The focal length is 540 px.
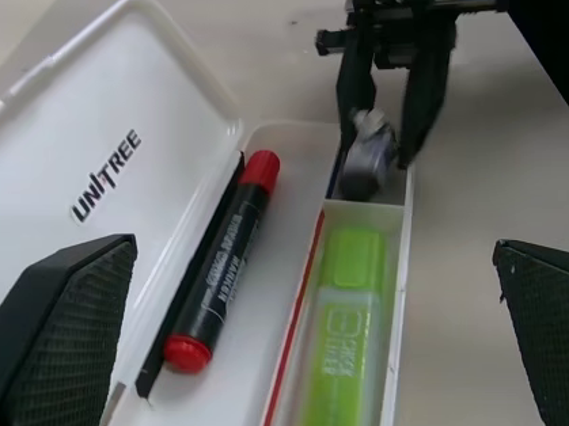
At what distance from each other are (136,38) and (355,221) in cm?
12.8

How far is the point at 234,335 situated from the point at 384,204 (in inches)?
3.89

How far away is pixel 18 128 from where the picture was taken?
0.599 feet

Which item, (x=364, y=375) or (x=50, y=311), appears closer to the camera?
(x=50, y=311)

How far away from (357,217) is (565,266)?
6.47 inches

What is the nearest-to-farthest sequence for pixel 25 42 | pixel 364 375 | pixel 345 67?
pixel 364 375 → pixel 345 67 → pixel 25 42

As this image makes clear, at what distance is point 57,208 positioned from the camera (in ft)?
0.63

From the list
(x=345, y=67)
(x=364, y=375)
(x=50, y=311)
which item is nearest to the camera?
(x=50, y=311)

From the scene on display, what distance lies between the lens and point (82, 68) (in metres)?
0.21

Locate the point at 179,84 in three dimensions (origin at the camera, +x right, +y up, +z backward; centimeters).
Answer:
(-5.1, 6.3, -26.2)

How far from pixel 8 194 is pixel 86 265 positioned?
11.7 cm

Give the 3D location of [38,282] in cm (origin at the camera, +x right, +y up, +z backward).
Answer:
(-3.3, -1.0, -7.2)

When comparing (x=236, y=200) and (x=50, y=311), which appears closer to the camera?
(x=50, y=311)

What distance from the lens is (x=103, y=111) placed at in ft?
0.71

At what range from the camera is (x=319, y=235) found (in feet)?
0.80

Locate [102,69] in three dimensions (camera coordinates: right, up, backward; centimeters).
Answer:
(-7.5, 5.9, -21.8)

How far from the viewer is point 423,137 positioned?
0.25 metres

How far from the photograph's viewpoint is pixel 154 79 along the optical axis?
24.7 cm

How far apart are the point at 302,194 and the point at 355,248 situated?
1.90 inches

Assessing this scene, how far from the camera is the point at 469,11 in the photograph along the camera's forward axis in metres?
0.26

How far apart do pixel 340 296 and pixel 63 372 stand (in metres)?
0.16

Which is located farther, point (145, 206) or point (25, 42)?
point (25, 42)

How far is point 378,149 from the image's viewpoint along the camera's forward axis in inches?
9.88
